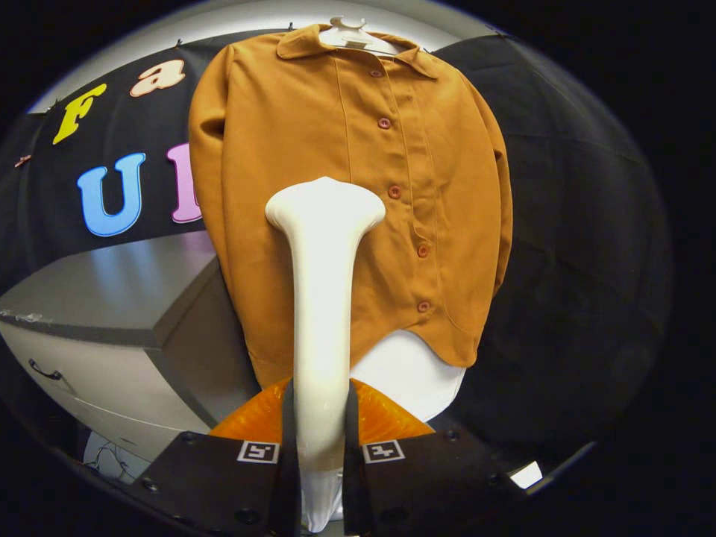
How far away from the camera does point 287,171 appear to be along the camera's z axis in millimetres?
230

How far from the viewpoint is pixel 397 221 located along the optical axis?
0.265m

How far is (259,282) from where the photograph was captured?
0.791 ft

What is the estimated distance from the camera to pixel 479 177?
296mm

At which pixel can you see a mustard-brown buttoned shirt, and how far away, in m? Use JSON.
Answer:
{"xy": [338, 145], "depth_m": 0.232}

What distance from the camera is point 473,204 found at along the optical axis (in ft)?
0.996

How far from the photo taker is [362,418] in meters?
0.093

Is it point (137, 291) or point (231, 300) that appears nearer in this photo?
point (137, 291)

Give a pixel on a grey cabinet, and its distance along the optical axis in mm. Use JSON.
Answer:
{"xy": [124, 298], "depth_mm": 125}

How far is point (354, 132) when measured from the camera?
0.231m

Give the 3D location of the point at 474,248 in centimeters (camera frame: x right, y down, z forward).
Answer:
(16.4, -3.2, 31.3)

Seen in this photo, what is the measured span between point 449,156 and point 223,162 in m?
0.276

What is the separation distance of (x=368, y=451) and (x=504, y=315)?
30.77 inches

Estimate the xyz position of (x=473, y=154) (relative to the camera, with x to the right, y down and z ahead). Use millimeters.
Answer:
(173, -186, 287)

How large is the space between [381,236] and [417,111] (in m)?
0.203

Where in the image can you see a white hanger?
(355,36)

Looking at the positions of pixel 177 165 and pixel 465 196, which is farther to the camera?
pixel 177 165

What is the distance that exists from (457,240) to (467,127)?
19.9 cm

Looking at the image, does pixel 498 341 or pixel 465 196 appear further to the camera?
pixel 498 341

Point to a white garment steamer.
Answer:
[324, 298]

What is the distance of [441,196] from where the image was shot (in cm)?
28.6
